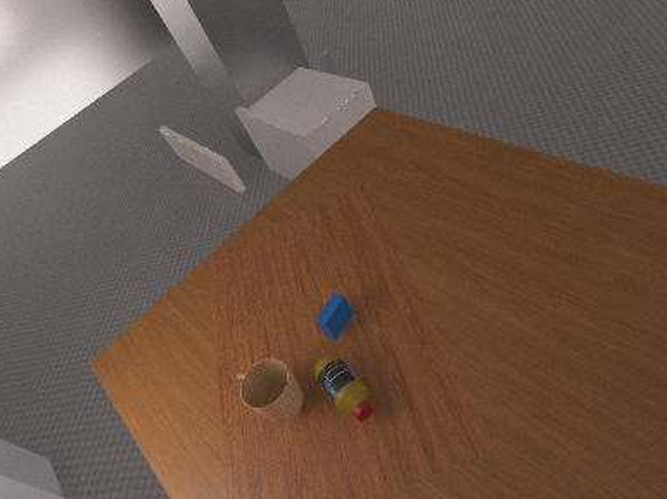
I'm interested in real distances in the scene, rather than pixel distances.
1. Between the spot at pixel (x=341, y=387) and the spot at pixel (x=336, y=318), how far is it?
approximately 15 cm
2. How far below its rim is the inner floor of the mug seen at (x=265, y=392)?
approximately 7 cm
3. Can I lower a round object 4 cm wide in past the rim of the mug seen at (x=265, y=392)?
yes
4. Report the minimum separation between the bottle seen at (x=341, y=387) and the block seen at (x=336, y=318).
approximately 6 cm
